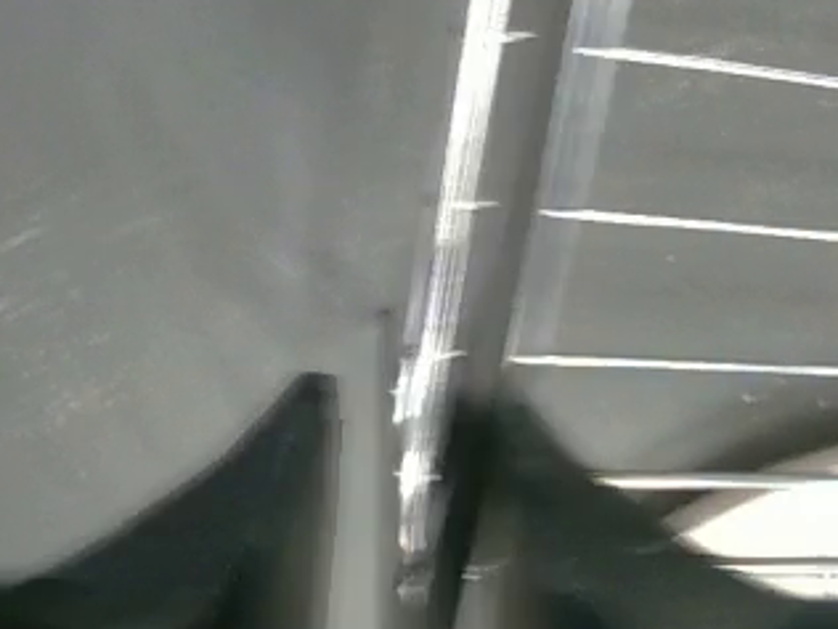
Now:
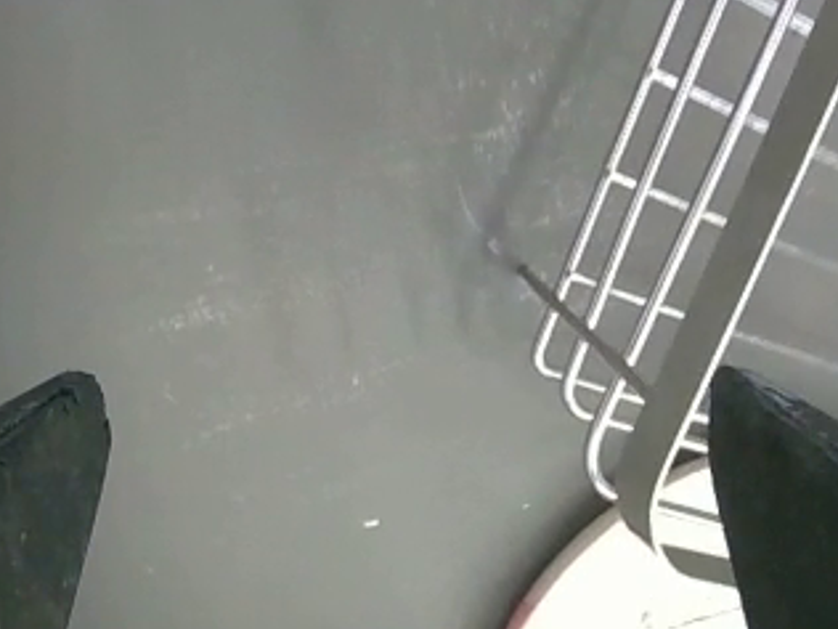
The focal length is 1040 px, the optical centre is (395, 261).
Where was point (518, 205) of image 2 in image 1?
[360, 228]
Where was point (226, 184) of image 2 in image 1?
out of view
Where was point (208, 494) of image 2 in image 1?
out of view
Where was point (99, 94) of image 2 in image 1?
out of view
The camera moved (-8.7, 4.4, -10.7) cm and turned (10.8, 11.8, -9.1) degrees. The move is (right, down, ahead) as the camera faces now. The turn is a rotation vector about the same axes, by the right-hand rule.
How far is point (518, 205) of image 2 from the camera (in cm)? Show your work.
In image 1: (360, 228)
Lens distortion: small
Without the rotation = (360, 228) rotated by (-10.8, -11.8, 9.1) degrees = (129, 404)
Parallax in x = 129 - 518 = -389 px
Pixels from centre = 129 - 395 = -266 px
Depth = (focal length × move right - pixels from centre × move ahead) / parallax = (1040 × (-8.7) - (-266) × (-10.7)) / (-389) = (-9048 - 2846.2) / (-389) = -11894.2 / (-389) = 30.6 cm
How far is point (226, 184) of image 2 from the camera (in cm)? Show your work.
In image 1: out of view, so can't triangulate
Depth ≈ 27.8 cm
